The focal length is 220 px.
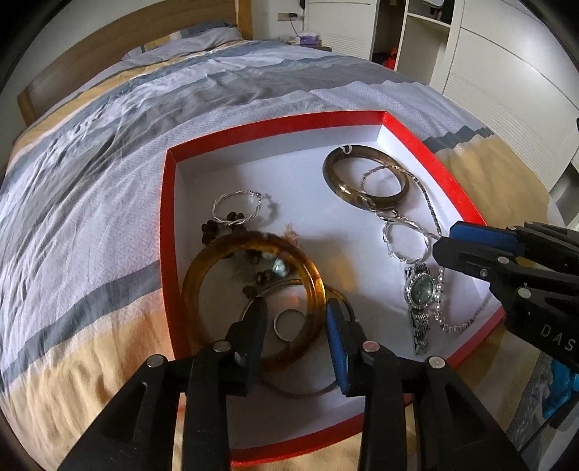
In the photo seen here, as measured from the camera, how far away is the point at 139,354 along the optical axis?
101 mm

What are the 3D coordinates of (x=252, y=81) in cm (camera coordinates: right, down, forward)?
(-7.5, -29.9, 31.9)

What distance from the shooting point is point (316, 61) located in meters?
0.421

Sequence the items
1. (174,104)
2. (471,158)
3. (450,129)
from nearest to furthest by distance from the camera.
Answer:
(471,158) < (450,129) < (174,104)

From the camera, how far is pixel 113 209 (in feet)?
0.536

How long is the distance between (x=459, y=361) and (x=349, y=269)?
3.54 inches

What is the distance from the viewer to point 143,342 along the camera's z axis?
0.106 m

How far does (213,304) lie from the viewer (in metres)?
0.123

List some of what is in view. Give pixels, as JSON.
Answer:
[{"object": "twisted silver hoop", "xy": [405, 239]}, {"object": "striped bedspread", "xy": [91, 181]}, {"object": "amber bangle", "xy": [253, 301]}]

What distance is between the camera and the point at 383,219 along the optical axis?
158mm

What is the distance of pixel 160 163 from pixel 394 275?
0.787 ft

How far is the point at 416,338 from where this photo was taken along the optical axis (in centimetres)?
11.5

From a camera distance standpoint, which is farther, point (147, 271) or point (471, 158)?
point (471, 158)

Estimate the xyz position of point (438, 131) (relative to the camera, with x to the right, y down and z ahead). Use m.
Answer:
(0.197, -0.157, 0.229)

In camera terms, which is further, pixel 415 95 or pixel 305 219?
pixel 415 95

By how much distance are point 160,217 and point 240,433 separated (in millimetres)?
130

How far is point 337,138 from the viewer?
0.194 meters

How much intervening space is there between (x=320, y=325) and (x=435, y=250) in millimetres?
83
